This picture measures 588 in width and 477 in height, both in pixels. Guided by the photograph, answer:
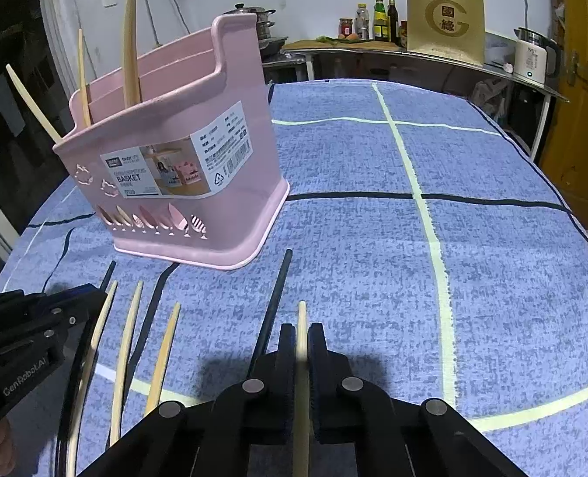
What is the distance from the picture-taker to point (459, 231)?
6.03 inches

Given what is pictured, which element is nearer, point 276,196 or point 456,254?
point 456,254

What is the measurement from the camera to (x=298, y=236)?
0.564ft

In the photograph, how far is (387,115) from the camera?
30.3 cm

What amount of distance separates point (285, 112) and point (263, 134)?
20.3 centimetres

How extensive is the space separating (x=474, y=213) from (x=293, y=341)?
156 mm

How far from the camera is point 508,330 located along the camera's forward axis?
10.3cm

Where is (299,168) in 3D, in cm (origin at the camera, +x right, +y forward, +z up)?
(0.5, 23.3, 6.2)

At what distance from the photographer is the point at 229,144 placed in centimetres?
12.9

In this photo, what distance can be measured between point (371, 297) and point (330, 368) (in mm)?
58

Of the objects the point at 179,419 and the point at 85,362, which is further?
the point at 85,362

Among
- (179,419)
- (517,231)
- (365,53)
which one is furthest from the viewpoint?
(365,53)

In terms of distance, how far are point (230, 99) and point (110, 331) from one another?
159 millimetres

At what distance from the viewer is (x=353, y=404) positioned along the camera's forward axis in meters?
0.067

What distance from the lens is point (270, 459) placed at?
85 millimetres

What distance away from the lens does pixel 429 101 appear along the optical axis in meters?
0.333

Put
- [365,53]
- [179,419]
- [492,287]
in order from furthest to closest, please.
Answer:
1. [365,53]
2. [492,287]
3. [179,419]

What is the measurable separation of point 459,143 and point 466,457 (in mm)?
291

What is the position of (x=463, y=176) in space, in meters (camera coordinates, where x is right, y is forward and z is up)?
(0.146, 0.196, 0.057)

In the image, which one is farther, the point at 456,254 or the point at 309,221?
the point at 309,221

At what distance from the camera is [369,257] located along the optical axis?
150mm

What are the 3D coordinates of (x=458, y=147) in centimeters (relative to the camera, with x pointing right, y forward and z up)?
(17.2, 23.4, 10.0)

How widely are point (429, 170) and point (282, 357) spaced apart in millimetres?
197
